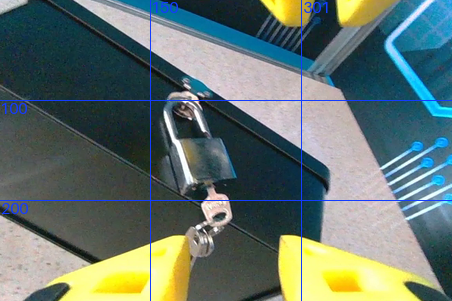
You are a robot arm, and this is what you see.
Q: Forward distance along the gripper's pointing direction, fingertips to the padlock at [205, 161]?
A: 0.07 meters
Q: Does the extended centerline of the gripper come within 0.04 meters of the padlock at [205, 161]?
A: Yep
